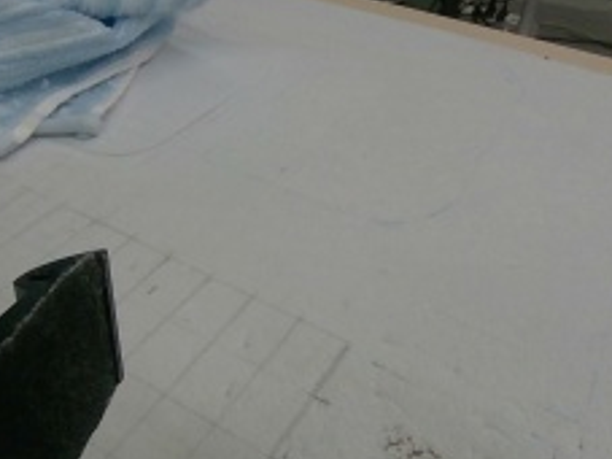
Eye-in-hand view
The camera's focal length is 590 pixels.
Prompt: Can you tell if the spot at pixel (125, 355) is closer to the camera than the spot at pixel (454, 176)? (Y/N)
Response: Y

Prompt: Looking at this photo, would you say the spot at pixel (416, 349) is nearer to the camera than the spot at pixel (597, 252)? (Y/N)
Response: Y

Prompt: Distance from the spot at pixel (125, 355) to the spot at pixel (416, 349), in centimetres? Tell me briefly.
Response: Around 9.6cm.

